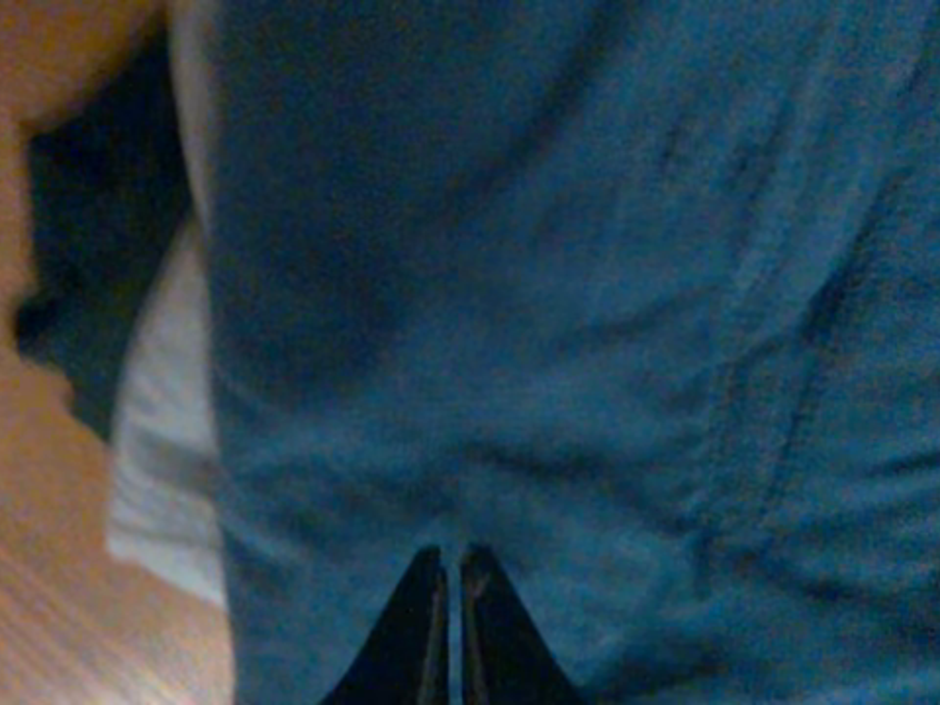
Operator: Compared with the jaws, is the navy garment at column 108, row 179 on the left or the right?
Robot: left
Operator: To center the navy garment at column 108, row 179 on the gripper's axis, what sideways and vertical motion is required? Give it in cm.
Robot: 11.5 left, 3.3 up
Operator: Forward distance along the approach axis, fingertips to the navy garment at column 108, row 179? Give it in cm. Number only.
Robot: 14.0
